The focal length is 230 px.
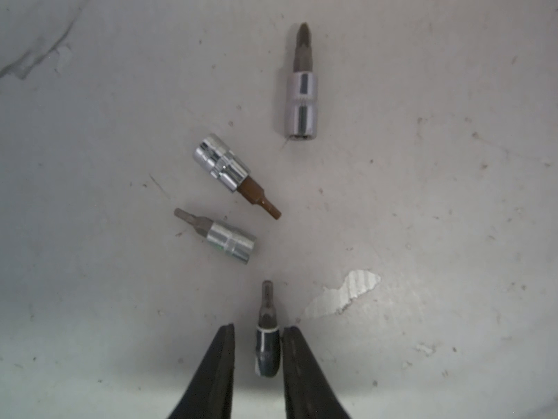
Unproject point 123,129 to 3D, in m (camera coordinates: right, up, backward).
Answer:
(-0.063, 0.031, -0.090)

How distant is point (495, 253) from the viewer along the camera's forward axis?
0.099 meters

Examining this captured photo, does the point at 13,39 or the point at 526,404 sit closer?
the point at 13,39

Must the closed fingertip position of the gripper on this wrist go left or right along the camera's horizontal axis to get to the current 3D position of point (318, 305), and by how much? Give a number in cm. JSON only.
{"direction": "right", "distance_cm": 2.3}

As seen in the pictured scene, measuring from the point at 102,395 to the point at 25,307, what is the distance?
5.1cm

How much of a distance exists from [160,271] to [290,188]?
0.209 ft

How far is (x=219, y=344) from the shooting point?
0.267ft

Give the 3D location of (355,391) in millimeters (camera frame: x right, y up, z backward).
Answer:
(32, -73, -105)

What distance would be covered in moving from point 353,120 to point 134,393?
146 mm

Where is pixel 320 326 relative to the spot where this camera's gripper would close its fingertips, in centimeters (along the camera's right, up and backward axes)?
(2.4, 0.3, -0.6)

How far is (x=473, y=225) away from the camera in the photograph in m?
0.097

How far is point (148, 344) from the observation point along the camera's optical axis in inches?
3.97

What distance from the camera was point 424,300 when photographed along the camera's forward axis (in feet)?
0.330

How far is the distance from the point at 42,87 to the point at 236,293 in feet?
0.369

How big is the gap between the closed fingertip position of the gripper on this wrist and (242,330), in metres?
0.010

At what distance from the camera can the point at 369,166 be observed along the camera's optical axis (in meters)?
0.094

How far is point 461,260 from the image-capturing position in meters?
0.099

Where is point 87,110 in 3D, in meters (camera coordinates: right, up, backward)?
(-0.078, 0.038, -0.089)

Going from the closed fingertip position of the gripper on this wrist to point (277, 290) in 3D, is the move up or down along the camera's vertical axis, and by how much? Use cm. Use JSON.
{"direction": "up", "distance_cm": 1.8}

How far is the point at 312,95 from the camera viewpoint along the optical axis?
3.26 inches

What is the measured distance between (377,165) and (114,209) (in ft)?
0.355

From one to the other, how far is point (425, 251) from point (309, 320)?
0.174ft

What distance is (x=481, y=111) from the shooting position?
0.093 metres
